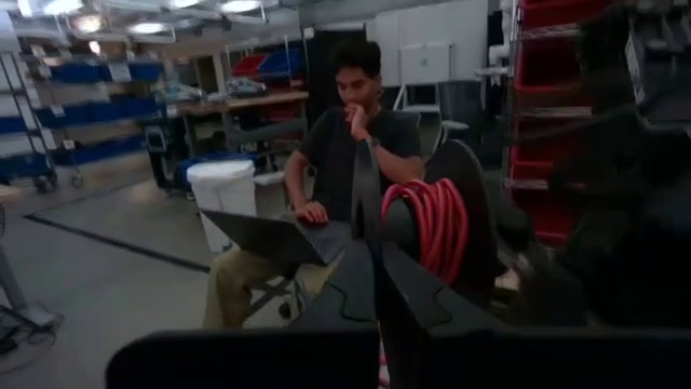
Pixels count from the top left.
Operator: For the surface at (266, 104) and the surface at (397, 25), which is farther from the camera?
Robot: The surface at (397, 25)
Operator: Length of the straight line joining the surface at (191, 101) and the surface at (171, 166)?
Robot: Approx. 2.4 feet
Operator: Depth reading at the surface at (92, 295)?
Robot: Approx. 6.9 feet
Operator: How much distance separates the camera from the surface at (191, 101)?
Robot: Approx. 11.4 feet
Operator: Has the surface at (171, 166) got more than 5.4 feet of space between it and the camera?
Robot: Yes
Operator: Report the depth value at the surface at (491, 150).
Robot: Approx. 9.4 feet
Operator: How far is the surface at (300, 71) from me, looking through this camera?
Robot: Approx. 15.0 feet
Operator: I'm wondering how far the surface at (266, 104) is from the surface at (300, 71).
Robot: Approx. 3.9 feet
